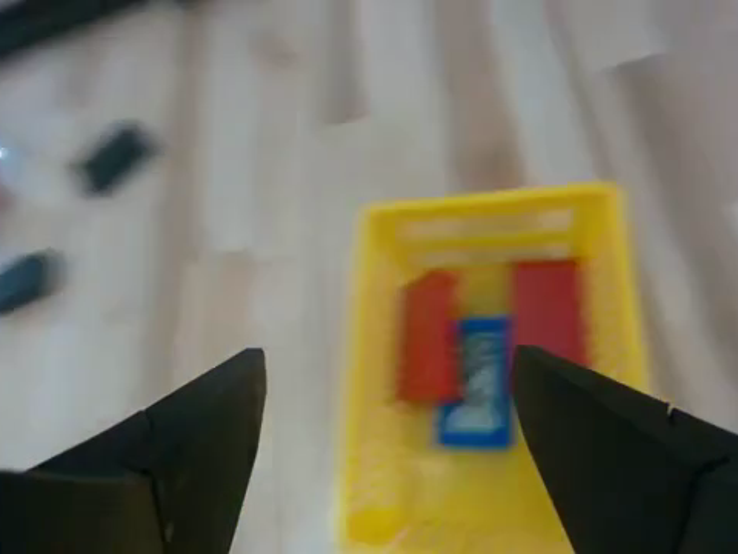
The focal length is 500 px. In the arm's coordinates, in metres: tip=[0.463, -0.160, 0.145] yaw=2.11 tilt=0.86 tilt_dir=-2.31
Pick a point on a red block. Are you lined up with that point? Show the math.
Red block: pixel (429, 383)
Where the gripper would land if lowered vertically: (468, 450)
Offset right in the picture ≈ -0.012 m
Offset up in the picture ≈ 0.027 m
Picture right, in the arm's axes = (cos(yaw), sin(yaw)) = (cos(2.11), sin(2.11)) = (-0.513, 0.858)
Picture up, in the arm's axes = (-sin(yaw), cos(yaw)) = (-0.858, -0.513)
Move = offset right · picture right + offset up · picture up = -0.012 · (-0.513, 0.858) + 0.027 · (-0.858, -0.513) = (-0.017, -0.024) m
New position = tip + move = (0.463, -0.160) + (-0.017, -0.024) = (0.446, -0.184) m
Length of the move = √((-0.017)² + (-0.024)²) = 0.029 m
Lined up (within 0.02 m)? 0.029 ≥ 0.02, so no
